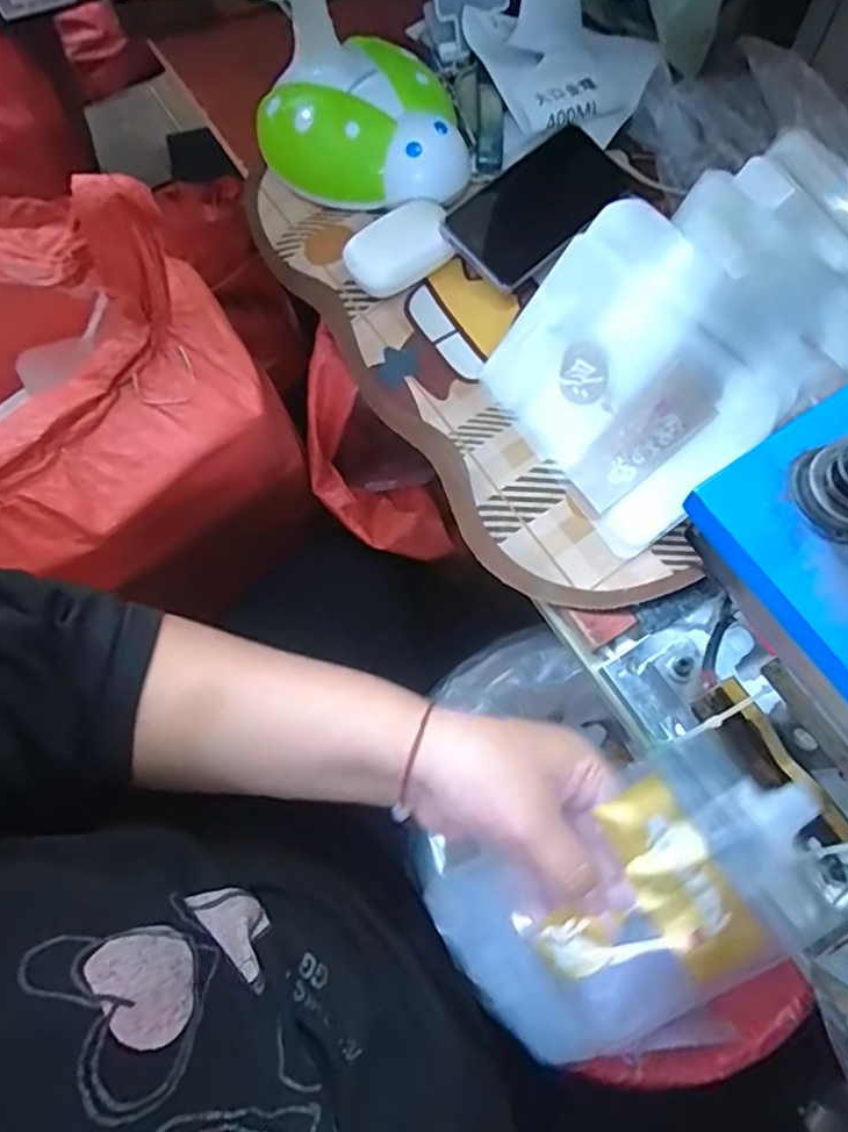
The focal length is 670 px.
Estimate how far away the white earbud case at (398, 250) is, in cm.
53.1
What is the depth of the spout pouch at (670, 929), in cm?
33.8
